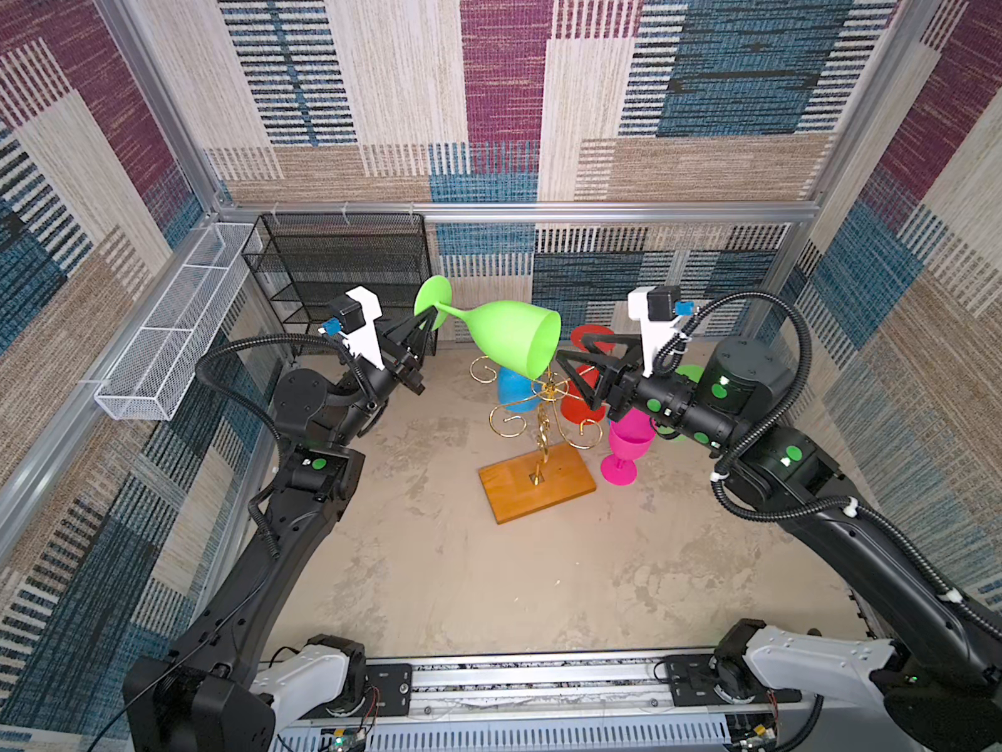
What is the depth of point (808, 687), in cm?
57.2
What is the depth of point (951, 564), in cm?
70.5
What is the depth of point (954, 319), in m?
0.682
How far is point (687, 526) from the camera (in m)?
0.919
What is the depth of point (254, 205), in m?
0.943
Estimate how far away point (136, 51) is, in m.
0.725
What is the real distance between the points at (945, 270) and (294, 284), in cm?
118.6
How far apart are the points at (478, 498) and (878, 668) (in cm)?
64.5
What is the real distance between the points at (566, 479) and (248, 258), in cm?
73.9
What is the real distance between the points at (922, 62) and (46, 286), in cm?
128.3
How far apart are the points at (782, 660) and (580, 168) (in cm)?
84.9
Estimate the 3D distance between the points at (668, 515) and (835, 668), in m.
0.426
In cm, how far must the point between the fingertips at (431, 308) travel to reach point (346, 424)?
18.0
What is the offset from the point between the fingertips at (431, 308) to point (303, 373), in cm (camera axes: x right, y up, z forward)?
-11.7, -8.8, -11.8
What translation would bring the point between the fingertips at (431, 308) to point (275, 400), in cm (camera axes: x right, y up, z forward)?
-14.2, -11.5, -12.5
